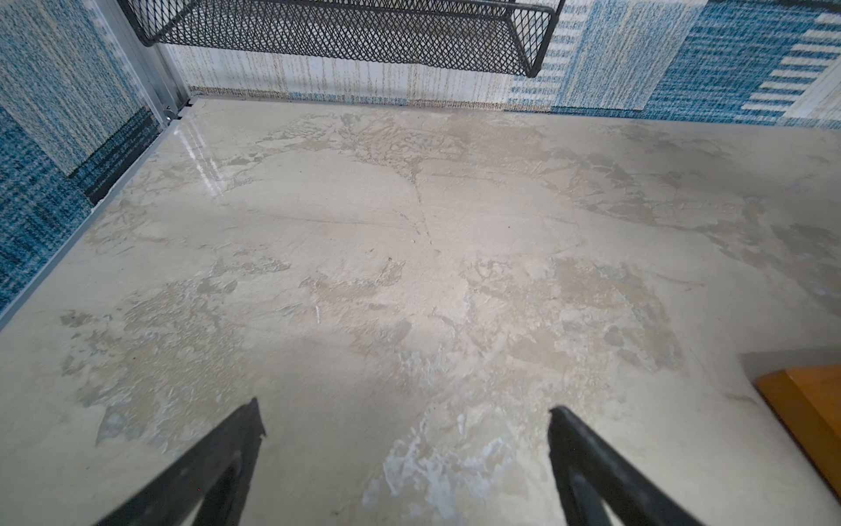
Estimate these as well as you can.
[INFO] the rack at (413, 33) camera distance: 314 mm
[INFO] the rack at (413, 33) up/down from approach axis (gripper frame): 144 mm up
[INFO] lateral correction for the rack at (413, 33): Right
